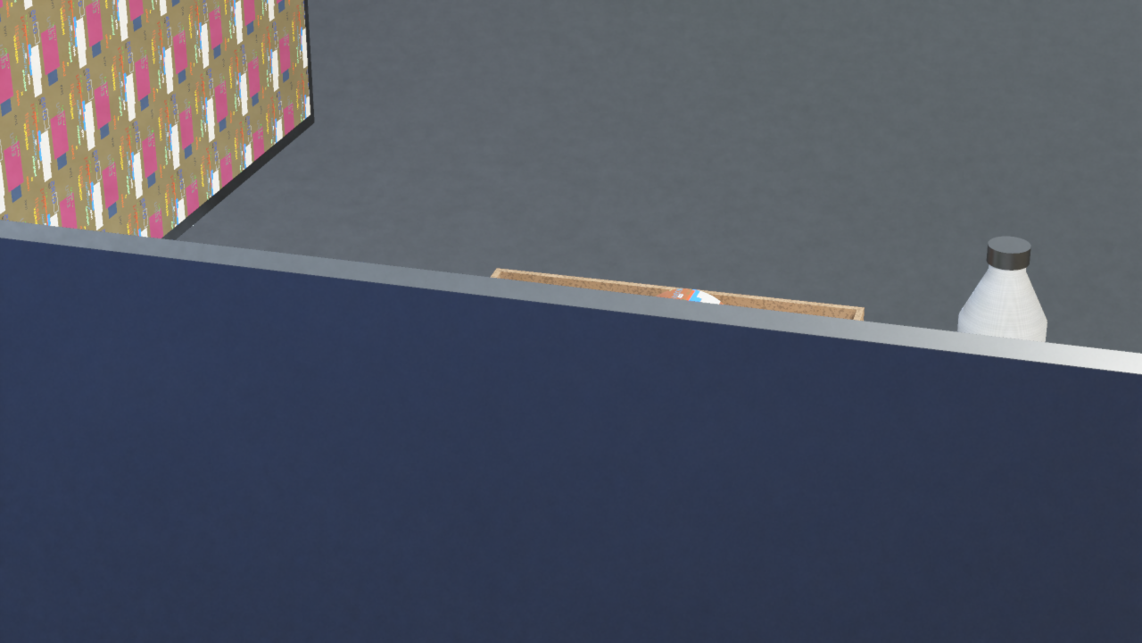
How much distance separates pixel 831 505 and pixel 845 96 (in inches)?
164.45

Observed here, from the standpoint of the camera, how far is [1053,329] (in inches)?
158.03

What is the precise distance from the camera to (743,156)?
15.683 ft

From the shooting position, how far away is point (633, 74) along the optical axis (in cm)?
525.8

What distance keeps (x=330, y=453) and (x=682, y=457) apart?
0.177 m

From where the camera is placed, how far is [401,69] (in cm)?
529.7

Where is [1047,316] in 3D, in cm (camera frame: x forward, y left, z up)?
(406.1, -86.9, 0.9)

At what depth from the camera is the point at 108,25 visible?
1594mm

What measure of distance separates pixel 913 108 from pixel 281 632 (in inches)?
159.97

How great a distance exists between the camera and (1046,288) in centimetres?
417.2

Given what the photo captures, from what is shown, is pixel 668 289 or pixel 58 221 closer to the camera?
pixel 58 221

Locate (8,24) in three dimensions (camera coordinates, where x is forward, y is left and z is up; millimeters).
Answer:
(1466, 370, 195)

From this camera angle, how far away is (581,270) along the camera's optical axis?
4.252m

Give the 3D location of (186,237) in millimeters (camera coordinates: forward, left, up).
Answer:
(4400, 758, 166)

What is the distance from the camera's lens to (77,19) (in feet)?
5.088

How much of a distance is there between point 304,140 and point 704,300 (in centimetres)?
326.4

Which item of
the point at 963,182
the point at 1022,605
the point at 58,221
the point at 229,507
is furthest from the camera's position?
the point at 963,182

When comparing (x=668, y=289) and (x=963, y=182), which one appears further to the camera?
(x=963, y=182)

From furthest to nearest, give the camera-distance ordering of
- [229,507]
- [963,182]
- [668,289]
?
[963,182]
[668,289]
[229,507]

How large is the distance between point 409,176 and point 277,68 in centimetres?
280.4

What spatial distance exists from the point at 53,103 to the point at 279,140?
0.387 metres

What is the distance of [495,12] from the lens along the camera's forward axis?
5692 millimetres

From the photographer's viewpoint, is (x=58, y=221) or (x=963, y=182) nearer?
(x=58, y=221)
